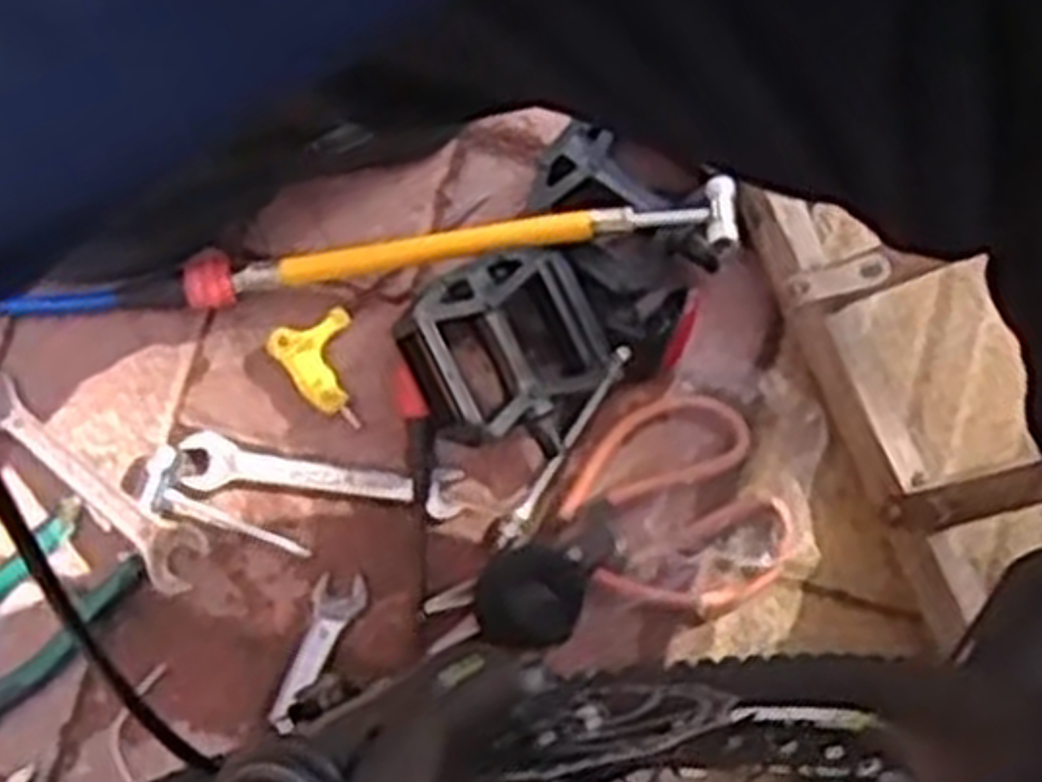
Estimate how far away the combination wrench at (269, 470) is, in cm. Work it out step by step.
Edges: (177, 452), (460, 480)
Physical size across the line of sight ≈ 15.2 cm
Size in the image = √((460 − 177)² + (480 − 452)²) = 284 px
Focal length ≈ 1530 px
Depth = focal length × physical size ÷ size in the image = 1530 × 15.2 ÷ 284 = 81.9 cm
